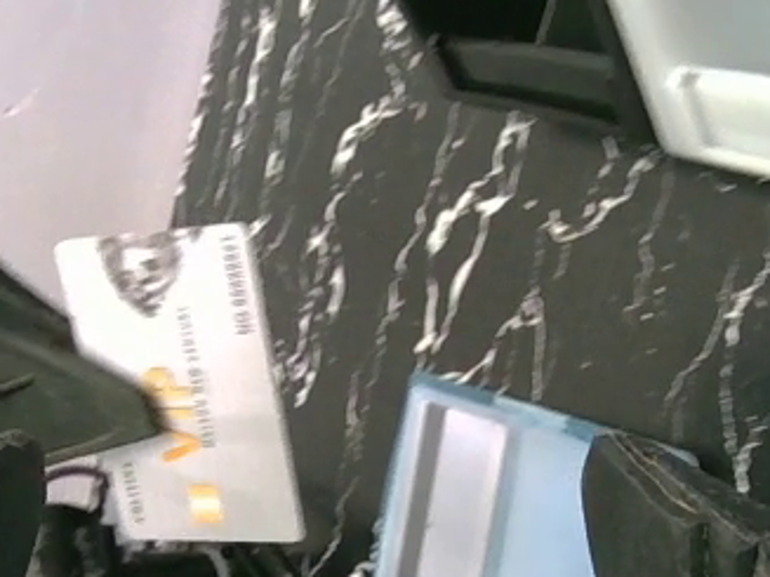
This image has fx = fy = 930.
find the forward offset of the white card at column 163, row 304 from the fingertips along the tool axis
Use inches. 2.9 in.
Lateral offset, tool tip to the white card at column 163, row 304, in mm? Left: 40 mm.
